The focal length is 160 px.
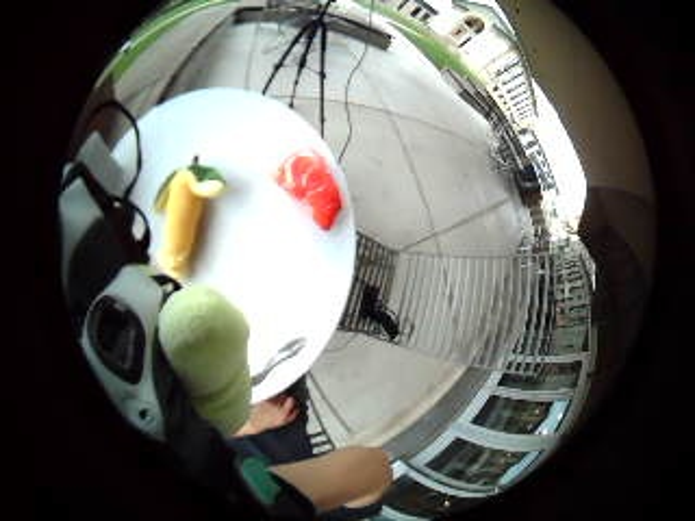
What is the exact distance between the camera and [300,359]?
27.9 cm

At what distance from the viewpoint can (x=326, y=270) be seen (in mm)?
315

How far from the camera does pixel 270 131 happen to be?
0.293 meters

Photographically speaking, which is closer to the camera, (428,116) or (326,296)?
(326,296)

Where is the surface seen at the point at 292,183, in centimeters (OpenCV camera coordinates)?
(-11.7, -13.1, 29.2)

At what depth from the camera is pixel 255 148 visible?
0.917 ft

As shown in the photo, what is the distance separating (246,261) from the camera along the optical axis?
0.863ft

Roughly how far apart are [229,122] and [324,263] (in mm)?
410

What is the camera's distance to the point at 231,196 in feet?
0.857

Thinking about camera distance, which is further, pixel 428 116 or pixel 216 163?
pixel 428 116

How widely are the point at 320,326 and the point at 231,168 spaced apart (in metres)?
0.369

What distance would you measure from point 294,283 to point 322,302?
6.6cm

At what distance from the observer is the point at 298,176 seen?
28.8cm

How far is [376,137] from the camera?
61.83 inches

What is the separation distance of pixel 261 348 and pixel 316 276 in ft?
0.578

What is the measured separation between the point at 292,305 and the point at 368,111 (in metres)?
2.237

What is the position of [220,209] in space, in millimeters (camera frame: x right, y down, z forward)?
(-256, -80, 256)

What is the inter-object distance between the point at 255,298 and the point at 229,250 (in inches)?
3.92

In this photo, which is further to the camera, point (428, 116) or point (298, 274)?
point (428, 116)

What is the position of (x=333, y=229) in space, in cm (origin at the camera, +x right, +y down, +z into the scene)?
(-4.0, -4.4, 33.0)

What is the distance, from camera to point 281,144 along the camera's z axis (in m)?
0.302
